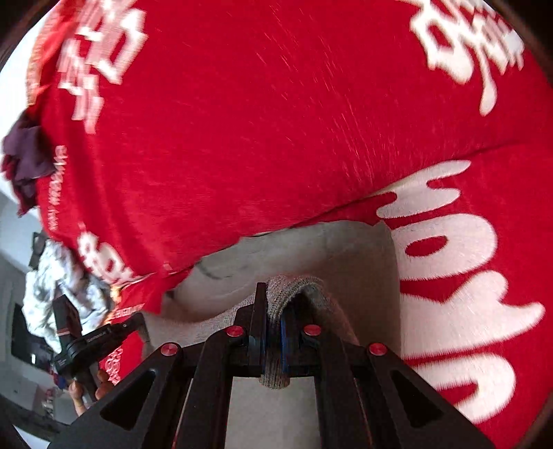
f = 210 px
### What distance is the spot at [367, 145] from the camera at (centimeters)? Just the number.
16.7

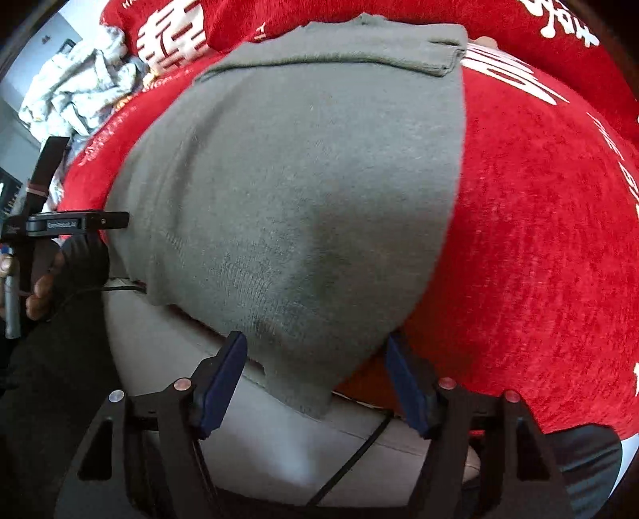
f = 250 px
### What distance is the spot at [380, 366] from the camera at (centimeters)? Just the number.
11.6

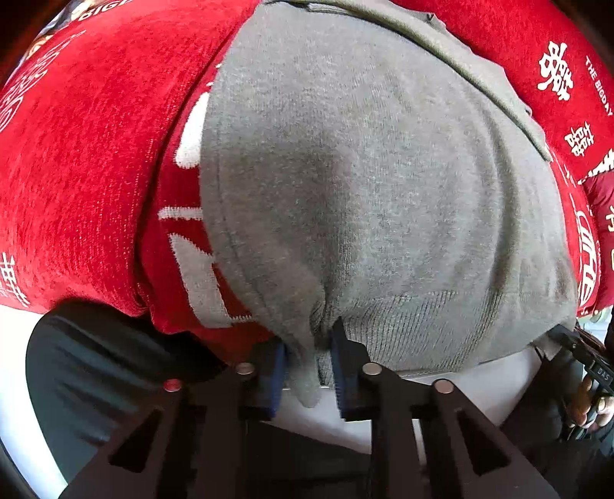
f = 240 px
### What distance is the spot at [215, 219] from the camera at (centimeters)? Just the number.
11.5

